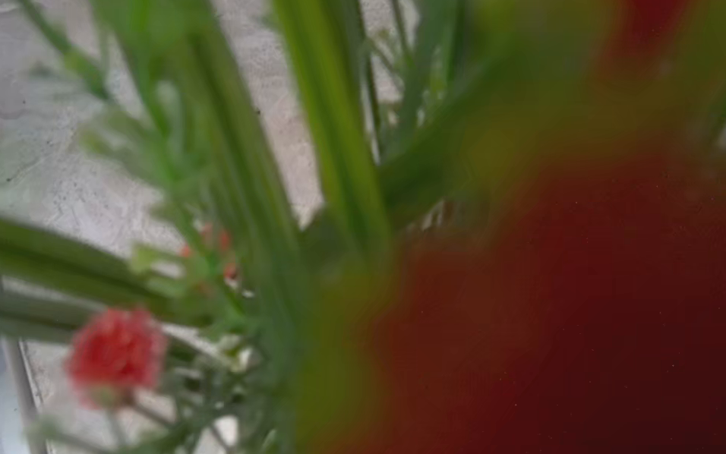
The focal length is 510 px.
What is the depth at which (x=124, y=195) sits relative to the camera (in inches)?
9.33

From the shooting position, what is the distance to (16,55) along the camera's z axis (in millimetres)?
301

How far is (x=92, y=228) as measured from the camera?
226mm

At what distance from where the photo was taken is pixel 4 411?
17.7cm
